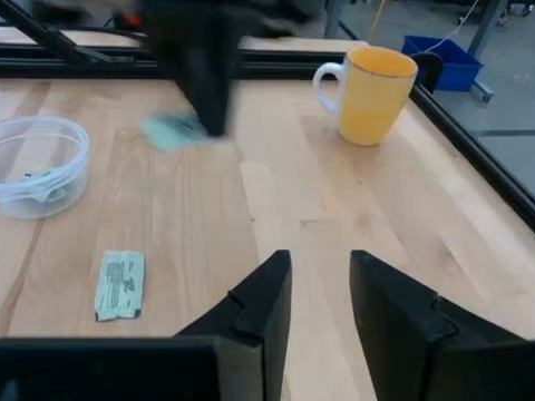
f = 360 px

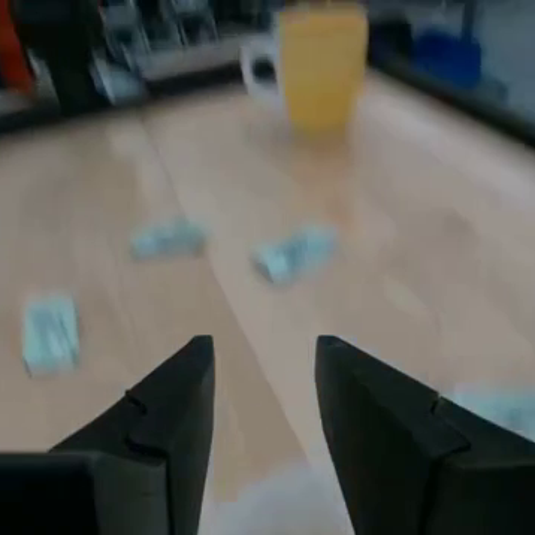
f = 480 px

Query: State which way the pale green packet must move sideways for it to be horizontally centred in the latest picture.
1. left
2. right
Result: 2
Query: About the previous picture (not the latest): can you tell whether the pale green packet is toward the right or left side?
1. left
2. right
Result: 1
